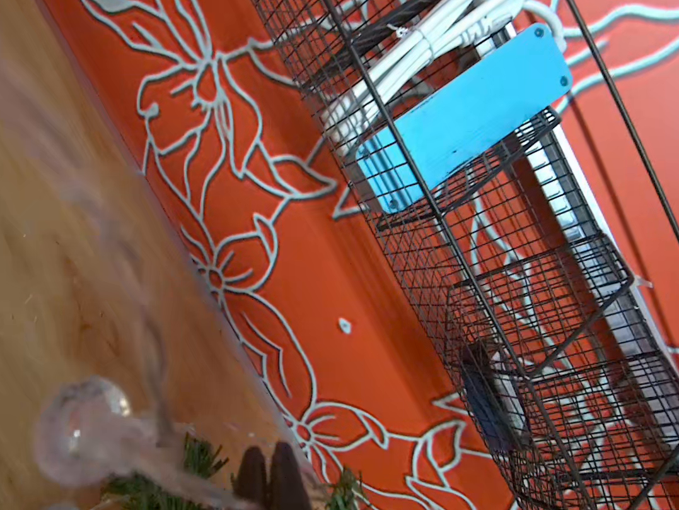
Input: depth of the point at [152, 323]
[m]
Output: 0.43 m
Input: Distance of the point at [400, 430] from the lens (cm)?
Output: 56 cm
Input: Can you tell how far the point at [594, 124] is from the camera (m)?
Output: 0.38 m
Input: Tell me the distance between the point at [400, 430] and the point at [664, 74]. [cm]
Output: 42 cm
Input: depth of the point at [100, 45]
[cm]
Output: 46 cm
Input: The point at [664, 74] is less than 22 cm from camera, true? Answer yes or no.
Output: no
